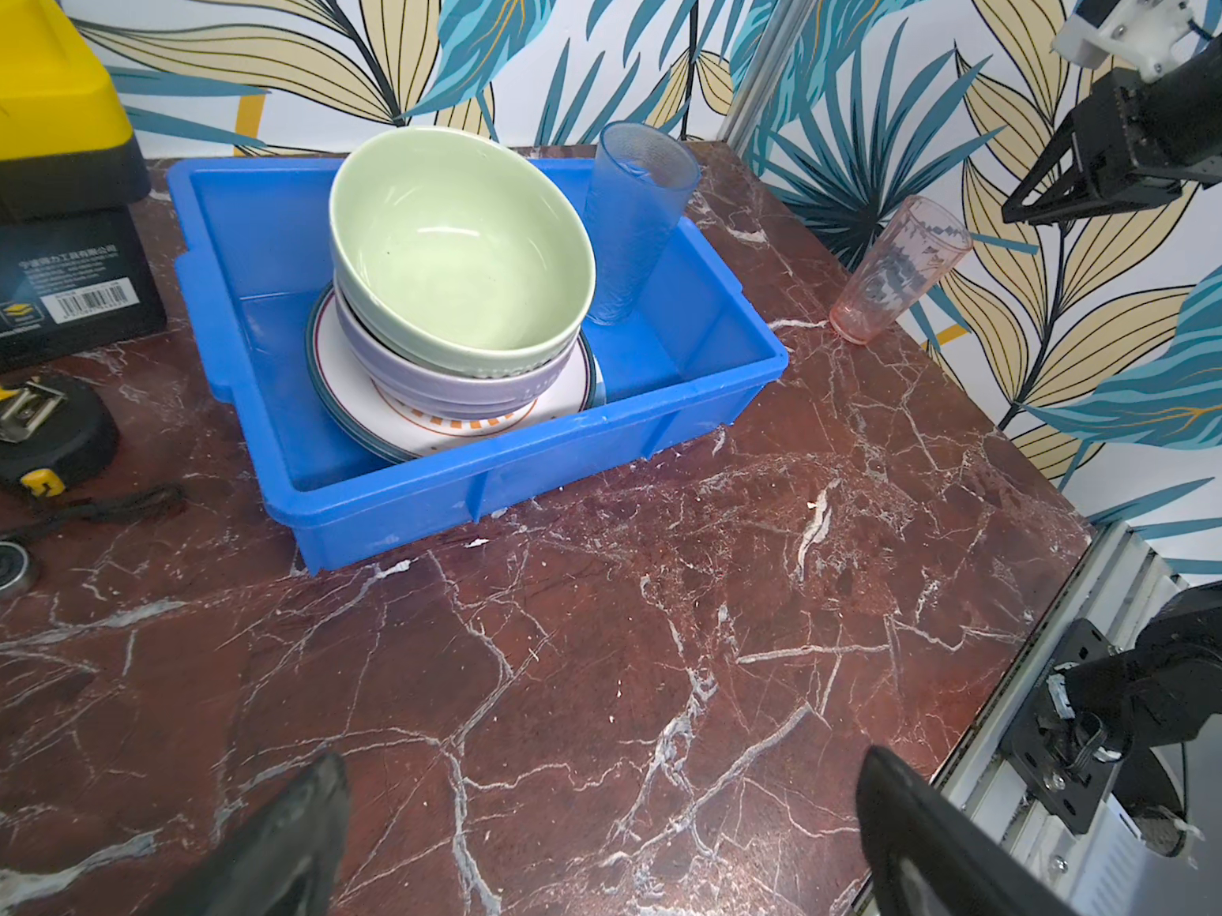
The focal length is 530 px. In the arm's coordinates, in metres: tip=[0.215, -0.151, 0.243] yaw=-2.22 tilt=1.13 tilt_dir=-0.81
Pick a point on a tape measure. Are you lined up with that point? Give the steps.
Tape measure: at (31, 437)
Going straight down, the gripper lands at: (448, 850)
Error right in the picture: about -0.245 m
Error up in the picture: about 0.164 m
Picture right, in the arm's axes = (cos(yaw), sin(yaw)) = (cos(-2.22), sin(-2.22)) = (-0.605, -0.797)
Picture up, in the arm's axes = (-sin(yaw), cos(yaw)) = (0.797, -0.605)
Move = error right * picture right + error up * picture up = -0.245 * (-0.605, -0.797) + 0.164 * (0.797, -0.605) = (0.279, 0.096) m
Target = tip + move = (0.215, -0.151) + (0.279, 0.096) = (0.494, -0.055) m
Length of the move = sqrt(0.279^2 + 0.096^2) = 0.295 m
Lined up (within 0.02 m)? 0.295 >= 0.02, so no
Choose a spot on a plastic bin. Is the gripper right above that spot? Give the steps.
Plastic bin: at (690, 358)
Going straight down, the gripper lands at: (448, 850)
Error right in the picture: about 0.156 m
Error up in the picture: about 0.353 m
Picture right, in the arm's axes = (cos(yaw), sin(yaw)) = (cos(-2.22), sin(-2.22)) = (-0.605, -0.797)
Picture up, in the arm's axes = (-sin(yaw), cos(yaw)) = (0.797, -0.605)
Move = error right * picture right + error up * picture up = 0.156 * (-0.605, -0.797) + 0.353 * (0.797, -0.605) = (0.187, -0.338) m
Target = tip + move = (0.215, -0.151) + (0.187, -0.338) = (0.402, -0.489) m
Length of the move = sqrt(0.187^2 + (-0.338)^2) = 0.386 m
Lined up (within 0.02 m)? 0.386 >= 0.02, so no
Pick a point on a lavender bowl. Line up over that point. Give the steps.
Lavender bowl: at (453, 397)
Going straight down, the gripper lands at: (448, 850)
Error right in the picture: about -0.040 m
Error up in the picture: about 0.205 m
Picture right, in the arm's axes = (cos(yaw), sin(yaw)) = (cos(-2.22), sin(-2.22)) = (-0.605, -0.797)
Picture up, in the arm's axes = (-sin(yaw), cos(yaw)) = (0.797, -0.605)
Move = error right * picture right + error up * picture up = -0.040 * (-0.605, -0.797) + 0.205 * (0.797, -0.605) = (0.188, -0.092) m
Target = tip + move = (0.215, -0.151) + (0.188, -0.092) = (0.403, -0.243) m
Length of the move = sqrt(0.188^2 + (-0.092)^2) = 0.209 m
Already lined up (within 0.02 m)? 0.209 >= 0.02, so no
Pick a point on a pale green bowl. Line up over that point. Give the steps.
Pale green bowl: at (464, 252)
Going straight down, the gripper lands at: (448, 850)
Error right in the picture: about -0.053 m, ignoring height (the point only appears right of the landing spot because of the viewpoint)
Error up in the picture: about 0.324 m
Picture right, in the arm's axes = (cos(yaw), sin(yaw)) = (cos(-2.22), sin(-2.22)) = (-0.605, -0.797)
Picture up, in the arm's axes = (-sin(yaw), cos(yaw)) = (0.797, -0.605)
Move = error right * picture right + error up * picture up = -0.053 * (-0.605, -0.797) + 0.324 * (0.797, -0.605) = (0.290, -0.154) m
Target = tip + move = (0.215, -0.151) + (0.290, -0.154) = (0.505, -0.305) m
Length of the move = sqrt(0.290^2 + (-0.154)^2) = 0.328 m
Already lined up (within 0.02 m)? 0.328 >= 0.02, so no
